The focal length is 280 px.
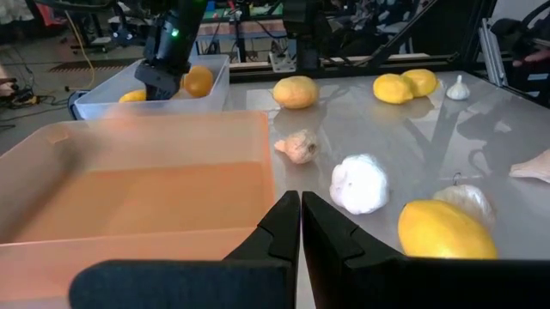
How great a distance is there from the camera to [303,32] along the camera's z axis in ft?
1.864

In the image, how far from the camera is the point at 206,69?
1.788ft

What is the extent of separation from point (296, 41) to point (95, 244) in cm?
55.3

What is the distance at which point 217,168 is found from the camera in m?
0.341

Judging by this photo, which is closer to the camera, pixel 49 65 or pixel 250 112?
pixel 250 112

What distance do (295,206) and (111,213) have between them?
260 mm

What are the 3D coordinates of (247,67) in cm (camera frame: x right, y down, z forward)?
(-7.1, -21.4, 66.6)

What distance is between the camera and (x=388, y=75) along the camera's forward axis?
0.488m

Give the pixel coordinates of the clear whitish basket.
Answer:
[95,102]

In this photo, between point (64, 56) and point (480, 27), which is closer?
point (480, 27)

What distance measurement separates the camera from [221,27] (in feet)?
5.048

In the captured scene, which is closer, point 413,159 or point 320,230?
point 320,230

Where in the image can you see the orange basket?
[130, 189]

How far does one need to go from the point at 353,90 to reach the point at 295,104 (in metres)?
0.152

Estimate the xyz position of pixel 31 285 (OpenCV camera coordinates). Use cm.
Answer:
(-17.0, 8.9, 19.1)

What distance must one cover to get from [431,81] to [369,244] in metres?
0.516

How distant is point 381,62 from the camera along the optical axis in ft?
2.014

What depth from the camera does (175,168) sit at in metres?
0.344

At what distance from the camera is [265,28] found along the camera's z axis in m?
1.522
